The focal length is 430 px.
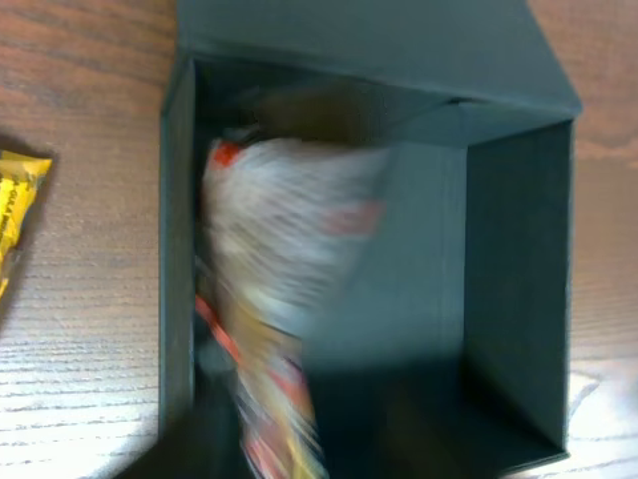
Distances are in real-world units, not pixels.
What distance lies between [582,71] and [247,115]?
288 mm

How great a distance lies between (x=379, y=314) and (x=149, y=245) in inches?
5.58

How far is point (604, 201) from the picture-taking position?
0.357 m

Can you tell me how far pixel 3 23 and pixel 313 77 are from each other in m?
0.144

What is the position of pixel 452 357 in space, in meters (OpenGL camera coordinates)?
(0.090, -0.079, -0.292)

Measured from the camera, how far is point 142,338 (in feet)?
0.702

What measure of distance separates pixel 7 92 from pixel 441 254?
25.5cm

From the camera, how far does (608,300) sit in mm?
362

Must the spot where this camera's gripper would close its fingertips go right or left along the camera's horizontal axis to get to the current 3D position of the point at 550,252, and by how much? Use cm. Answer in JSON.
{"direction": "right", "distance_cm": 12.9}

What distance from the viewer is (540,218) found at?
24.2 cm

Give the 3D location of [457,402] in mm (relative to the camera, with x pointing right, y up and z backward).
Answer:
(91, -106, -284)

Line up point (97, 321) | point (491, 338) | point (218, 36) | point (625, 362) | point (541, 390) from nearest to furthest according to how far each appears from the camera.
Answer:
point (218, 36)
point (97, 321)
point (541, 390)
point (491, 338)
point (625, 362)

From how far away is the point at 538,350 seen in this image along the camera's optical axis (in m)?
0.238

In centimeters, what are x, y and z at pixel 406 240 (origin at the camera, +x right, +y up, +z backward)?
(5.5, 0.0, -27.7)

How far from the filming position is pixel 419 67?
7.44 inches

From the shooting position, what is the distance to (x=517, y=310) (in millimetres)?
252

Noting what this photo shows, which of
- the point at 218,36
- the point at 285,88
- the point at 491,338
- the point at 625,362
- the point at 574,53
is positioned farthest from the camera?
the point at 625,362

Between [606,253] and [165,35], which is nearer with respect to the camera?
[165,35]

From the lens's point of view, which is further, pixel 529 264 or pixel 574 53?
pixel 574 53

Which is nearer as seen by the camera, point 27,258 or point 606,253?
point 27,258

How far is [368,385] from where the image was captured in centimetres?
26.7

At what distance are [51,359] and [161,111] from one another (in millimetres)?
131

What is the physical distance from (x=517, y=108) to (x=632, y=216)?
234mm

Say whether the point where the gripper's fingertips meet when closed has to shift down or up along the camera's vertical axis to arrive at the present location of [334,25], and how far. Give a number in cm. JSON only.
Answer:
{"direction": "up", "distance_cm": 12.1}

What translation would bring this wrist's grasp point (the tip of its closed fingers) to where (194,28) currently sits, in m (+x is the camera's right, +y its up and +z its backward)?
(-0.038, 0.106, -0.050)

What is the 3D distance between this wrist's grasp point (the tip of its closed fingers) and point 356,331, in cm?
17.2

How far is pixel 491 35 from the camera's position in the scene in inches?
8.90
